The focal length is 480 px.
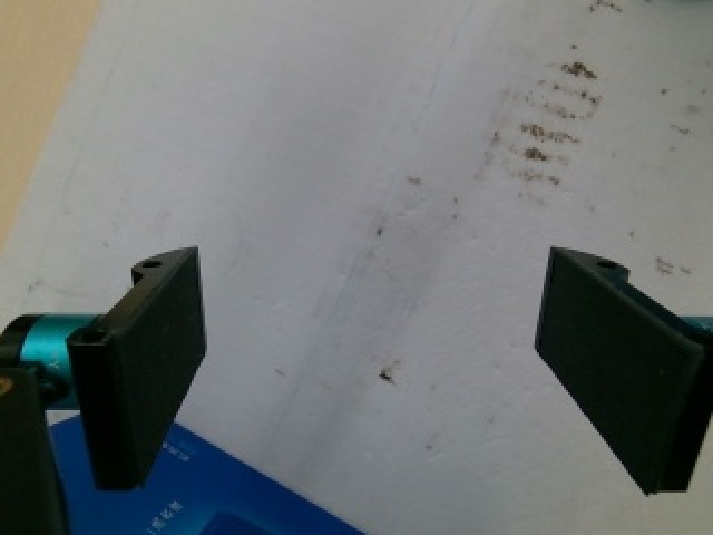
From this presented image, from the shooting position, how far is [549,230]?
0.798 ft

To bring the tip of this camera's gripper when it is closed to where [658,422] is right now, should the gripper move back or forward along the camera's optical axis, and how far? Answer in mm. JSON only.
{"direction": "back", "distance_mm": 37}

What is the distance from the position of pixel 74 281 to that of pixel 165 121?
10.9cm

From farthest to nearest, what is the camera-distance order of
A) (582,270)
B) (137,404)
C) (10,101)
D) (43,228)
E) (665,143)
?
(10,101)
(43,228)
(665,143)
(582,270)
(137,404)

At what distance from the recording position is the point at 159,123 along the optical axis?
26.9 centimetres

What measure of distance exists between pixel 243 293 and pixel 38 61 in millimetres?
213

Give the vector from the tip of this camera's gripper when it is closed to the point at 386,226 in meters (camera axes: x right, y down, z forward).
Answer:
(0.011, -0.028, 0.140)

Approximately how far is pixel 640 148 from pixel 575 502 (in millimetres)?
175

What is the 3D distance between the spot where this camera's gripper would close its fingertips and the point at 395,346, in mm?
145

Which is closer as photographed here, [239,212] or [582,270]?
[582,270]

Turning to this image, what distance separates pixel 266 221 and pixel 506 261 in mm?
127

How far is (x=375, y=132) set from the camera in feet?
0.83

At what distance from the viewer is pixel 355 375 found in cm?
25.5

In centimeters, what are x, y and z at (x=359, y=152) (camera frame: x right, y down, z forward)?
(0.1, -6.1, 25.5)

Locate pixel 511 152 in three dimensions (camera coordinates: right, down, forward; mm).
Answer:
(77, -57, 245)

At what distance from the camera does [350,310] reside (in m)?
0.26

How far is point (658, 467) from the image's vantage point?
77 mm

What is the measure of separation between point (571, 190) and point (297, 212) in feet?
0.45

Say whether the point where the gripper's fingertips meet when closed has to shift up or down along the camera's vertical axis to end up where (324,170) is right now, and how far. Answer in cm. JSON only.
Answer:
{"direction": "up", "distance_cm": 5.8}

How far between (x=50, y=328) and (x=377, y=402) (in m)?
0.20

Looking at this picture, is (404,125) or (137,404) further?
(404,125)

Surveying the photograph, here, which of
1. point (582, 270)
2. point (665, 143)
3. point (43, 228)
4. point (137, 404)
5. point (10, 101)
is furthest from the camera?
point (10, 101)

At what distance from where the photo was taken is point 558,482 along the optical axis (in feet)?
0.80

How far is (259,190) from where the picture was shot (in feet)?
0.86

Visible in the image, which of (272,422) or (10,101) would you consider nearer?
(272,422)

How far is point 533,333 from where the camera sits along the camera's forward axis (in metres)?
0.24

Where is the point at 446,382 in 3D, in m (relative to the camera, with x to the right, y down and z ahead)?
(0.046, 0.058, 0.249)
